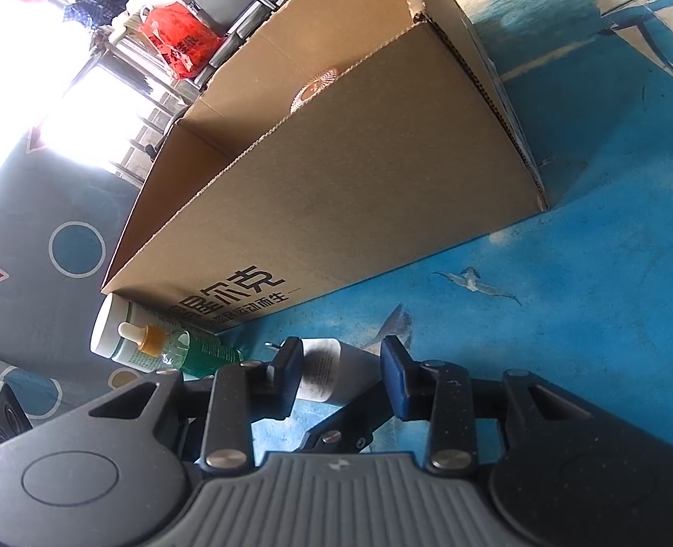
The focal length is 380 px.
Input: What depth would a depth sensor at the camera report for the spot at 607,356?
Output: About 11.7 centimetres.
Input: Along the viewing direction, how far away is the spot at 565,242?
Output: About 14.9 centimetres.
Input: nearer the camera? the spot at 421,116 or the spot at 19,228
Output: The spot at 421,116.
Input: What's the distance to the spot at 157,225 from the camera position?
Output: About 33.6 centimetres.
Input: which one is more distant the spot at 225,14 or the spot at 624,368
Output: The spot at 225,14.
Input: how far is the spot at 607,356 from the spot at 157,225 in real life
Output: About 36.0 centimetres.
